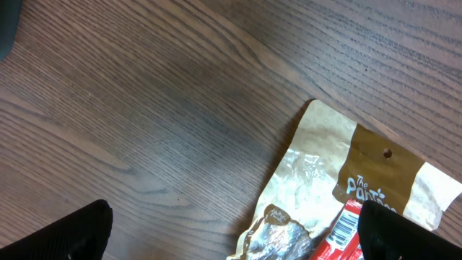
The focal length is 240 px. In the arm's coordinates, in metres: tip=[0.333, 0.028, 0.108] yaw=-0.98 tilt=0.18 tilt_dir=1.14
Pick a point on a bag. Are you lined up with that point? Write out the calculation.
Bag: at (339, 180)
Going straight down, the gripper lands at: (243, 130)
Error right in the picture ≈ 0.080 m
Error up in the picture ≈ -0.034 m
Picture right, in the arm's axes = (cos(yaw), sin(yaw)) = (cos(-0.98), sin(-0.98)) = (0.557, -0.830)
Picture up, in the arm's axes = (-sin(yaw), cos(yaw)) = (0.830, 0.557)
Move = error right × picture right + error up × picture up = 0.080 × (0.557, -0.830) + (-0.034) × (0.830, 0.557) = (0.016, -0.085) m
Target = tip + move = (0.333, 0.028) + (0.016, -0.085) = (0.349, -0.057) m
Distance to move = √(0.016² + (-0.085)²) = 0.086 m
Lined up (within 0.02 m)? 0.086 ≥ 0.02, so no
